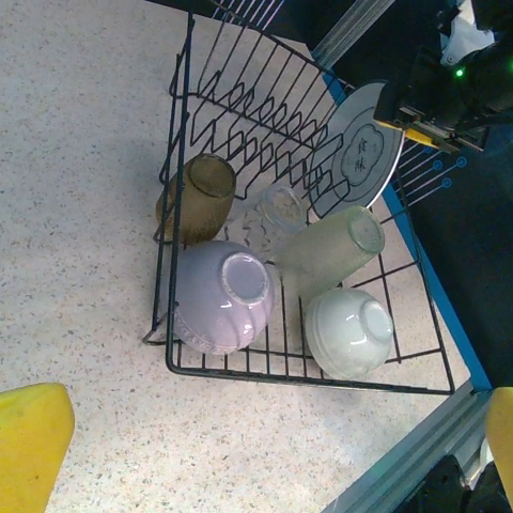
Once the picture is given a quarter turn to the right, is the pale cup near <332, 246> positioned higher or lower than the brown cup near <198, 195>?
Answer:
lower
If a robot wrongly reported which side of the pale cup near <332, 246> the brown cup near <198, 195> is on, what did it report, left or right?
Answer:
right
